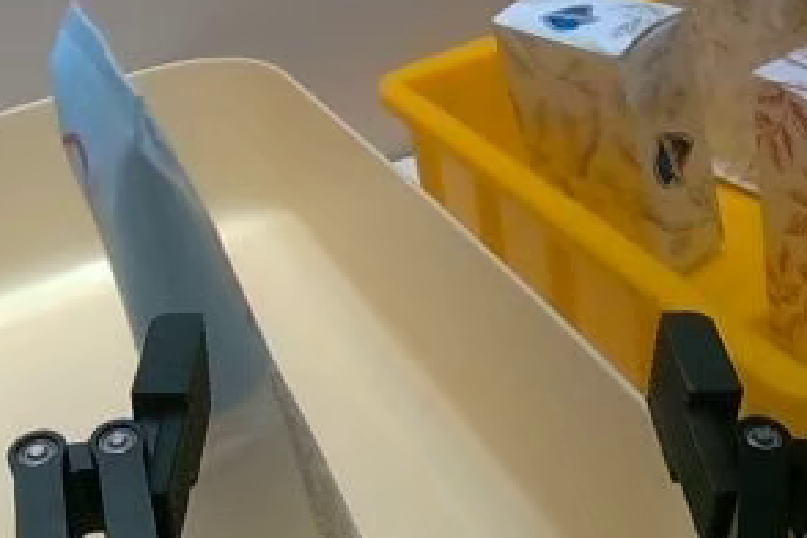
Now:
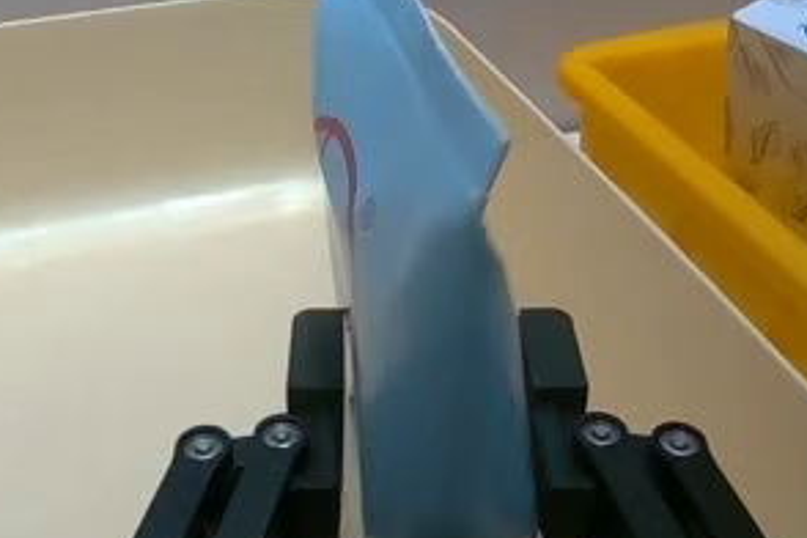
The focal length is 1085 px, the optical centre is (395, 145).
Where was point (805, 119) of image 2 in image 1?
[561, 92]
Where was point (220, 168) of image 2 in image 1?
hidden
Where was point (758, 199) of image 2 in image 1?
[552, 166]
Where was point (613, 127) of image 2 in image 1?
[421, 130]
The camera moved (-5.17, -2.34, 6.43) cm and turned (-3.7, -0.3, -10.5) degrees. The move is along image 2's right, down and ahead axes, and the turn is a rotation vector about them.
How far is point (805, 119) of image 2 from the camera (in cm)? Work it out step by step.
In image 1: (561, 92)
Lens distortion: small
Without the rotation = (561, 92) rotated by (3.7, 0.3, 10.5) degrees = (581, 54)
Disparity in x = 581 - 805 = -224 px
Pixels from centre = 581 - 395 = 186 px
Depth = (focal length × move right - pixels from centre × move ahead) / disparity = (1085 × (-5.17) - 186 × 6.43) / (-224) = (-5609.45 - 1195.98) / (-224) = -6805.43 / (-224) = 30.4 cm
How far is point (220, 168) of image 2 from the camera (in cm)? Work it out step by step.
In image 1: hidden, so can't triangulate
Depth ≈ 40.2 cm
